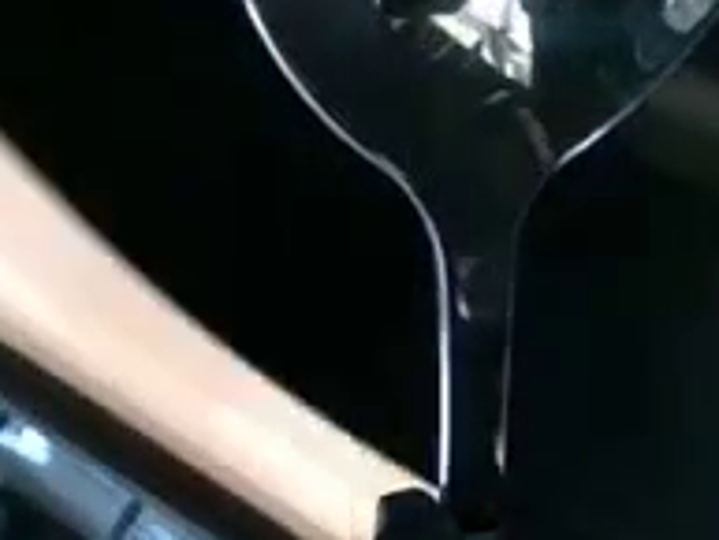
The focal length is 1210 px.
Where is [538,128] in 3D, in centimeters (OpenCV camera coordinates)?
(1.6, -1.2, 10.7)

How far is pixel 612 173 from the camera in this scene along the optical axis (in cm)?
19.0

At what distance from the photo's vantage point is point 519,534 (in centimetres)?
9.3

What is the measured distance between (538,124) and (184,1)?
0.220 ft

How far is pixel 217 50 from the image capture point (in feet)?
0.531

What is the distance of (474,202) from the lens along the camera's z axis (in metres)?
0.107

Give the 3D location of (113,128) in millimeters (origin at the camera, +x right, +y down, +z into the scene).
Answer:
(-32, -19, 161)

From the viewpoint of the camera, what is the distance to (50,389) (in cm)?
52.0

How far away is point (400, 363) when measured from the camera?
17.2 cm

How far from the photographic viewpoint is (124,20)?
155 millimetres

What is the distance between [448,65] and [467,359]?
0.026 m

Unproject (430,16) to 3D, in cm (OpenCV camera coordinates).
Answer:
(0.6, -2.2, 10.4)

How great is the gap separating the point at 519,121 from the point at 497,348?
2.0 cm

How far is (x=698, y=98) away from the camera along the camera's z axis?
0.186 m

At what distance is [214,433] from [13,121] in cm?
32.6

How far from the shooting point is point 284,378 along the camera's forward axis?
6.74 inches

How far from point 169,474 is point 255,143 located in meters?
0.365
